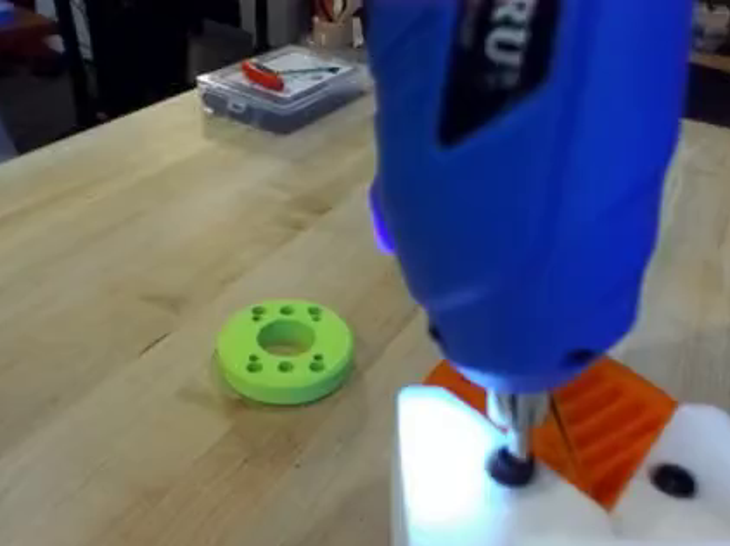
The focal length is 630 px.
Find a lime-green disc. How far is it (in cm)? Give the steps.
Location: (288, 342)
Edge pixels: (217, 351), (352, 351)
Apparent size = 352 - 217 = 135 px
True size ~ 8.5 cm
Distance = focal length * true size / apparent size = 630 * 8.5 / 135 = 39.7 cm
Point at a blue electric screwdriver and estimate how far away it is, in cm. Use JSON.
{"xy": [533, 85], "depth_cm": 6.5}
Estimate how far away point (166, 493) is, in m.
0.334
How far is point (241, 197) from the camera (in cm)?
59.7
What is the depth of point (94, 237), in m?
0.528
